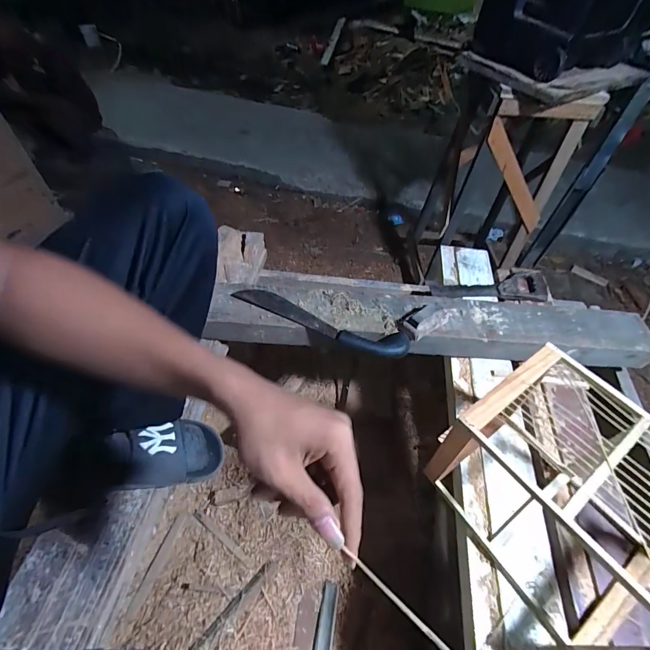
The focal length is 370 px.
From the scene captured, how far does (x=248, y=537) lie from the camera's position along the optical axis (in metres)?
0.941

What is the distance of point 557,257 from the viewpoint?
7.450 feet

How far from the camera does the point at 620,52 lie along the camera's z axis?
4.055 feet

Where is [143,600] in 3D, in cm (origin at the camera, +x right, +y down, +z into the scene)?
(-45.4, 68.9, 91.3)

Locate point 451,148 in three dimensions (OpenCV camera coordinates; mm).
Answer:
(599, -838, 1733)

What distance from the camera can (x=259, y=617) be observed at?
2.685ft

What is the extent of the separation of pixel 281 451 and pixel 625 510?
2.165ft

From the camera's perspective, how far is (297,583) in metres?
0.853

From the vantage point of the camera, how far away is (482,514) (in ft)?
2.017

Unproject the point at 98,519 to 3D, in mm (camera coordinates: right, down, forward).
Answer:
(-346, 298, 559)

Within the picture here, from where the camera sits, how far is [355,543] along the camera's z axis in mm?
256

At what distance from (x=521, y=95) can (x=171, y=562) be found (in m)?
1.698

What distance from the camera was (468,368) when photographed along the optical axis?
0.807m

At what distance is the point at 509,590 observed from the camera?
54.3 centimetres

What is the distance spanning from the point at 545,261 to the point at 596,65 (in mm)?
1157

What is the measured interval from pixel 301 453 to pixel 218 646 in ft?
2.673

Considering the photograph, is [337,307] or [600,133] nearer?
[337,307]

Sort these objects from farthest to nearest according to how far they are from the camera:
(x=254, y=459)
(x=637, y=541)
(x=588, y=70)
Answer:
1. (x=588, y=70)
2. (x=637, y=541)
3. (x=254, y=459)

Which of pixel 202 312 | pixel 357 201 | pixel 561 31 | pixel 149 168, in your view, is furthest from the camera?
pixel 357 201

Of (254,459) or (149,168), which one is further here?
(149,168)

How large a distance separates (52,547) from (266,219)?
6.305ft

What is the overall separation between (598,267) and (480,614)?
2.542 meters

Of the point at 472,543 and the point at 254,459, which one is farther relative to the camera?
the point at 472,543
